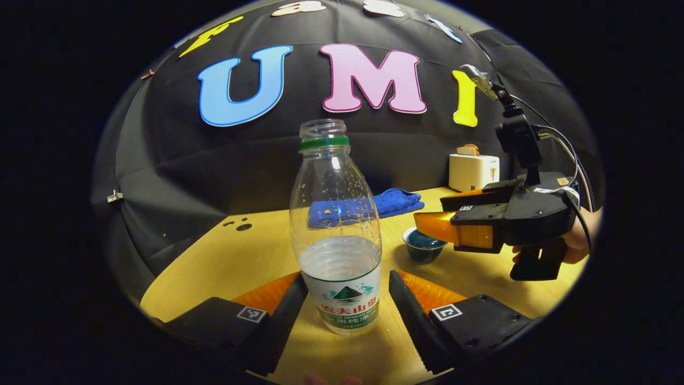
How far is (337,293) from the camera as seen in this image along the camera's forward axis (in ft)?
0.33

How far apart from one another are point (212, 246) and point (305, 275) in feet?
1.35

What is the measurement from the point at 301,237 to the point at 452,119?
0.70 m

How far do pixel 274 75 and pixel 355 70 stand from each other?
9.85 inches

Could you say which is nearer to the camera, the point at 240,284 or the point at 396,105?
the point at 240,284

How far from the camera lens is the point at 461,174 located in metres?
0.52

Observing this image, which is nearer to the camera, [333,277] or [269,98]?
[333,277]

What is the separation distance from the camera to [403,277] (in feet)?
0.41

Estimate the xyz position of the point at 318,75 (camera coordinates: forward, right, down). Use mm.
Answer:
(393, -72, -414)

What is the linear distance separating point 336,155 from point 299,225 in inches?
2.06

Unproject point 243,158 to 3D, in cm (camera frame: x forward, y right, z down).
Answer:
(45.8, -30.7, -13.2)

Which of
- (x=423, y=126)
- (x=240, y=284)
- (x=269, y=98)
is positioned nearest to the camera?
(x=240, y=284)

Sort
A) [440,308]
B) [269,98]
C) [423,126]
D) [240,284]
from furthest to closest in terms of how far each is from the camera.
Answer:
1. [423,126]
2. [269,98]
3. [240,284]
4. [440,308]

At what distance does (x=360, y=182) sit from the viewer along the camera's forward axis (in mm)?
102

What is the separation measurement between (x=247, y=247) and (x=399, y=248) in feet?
1.12

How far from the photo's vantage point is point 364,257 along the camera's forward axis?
0.330 feet

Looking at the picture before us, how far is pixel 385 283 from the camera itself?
0.712ft

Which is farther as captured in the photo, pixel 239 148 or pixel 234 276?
pixel 239 148

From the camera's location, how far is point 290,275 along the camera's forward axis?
0.14 metres

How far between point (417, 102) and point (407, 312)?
622 mm

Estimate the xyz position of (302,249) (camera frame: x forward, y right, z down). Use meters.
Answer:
(0.102, -0.025, 0.039)

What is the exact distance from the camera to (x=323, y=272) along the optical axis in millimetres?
99

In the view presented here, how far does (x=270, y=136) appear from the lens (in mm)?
452
